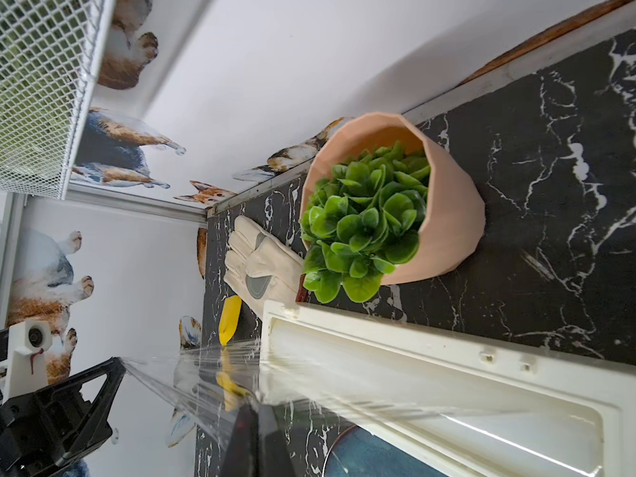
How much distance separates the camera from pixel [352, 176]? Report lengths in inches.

10.3 inches

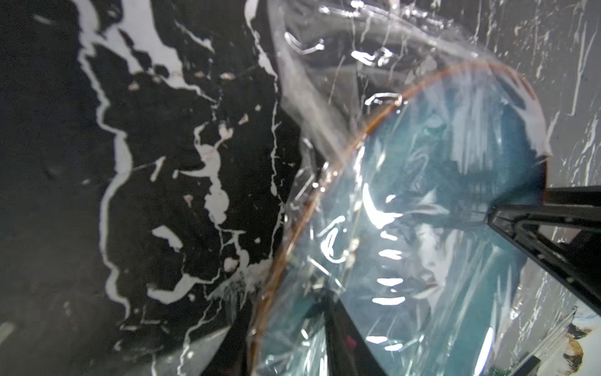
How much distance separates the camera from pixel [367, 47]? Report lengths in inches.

3.6 inches

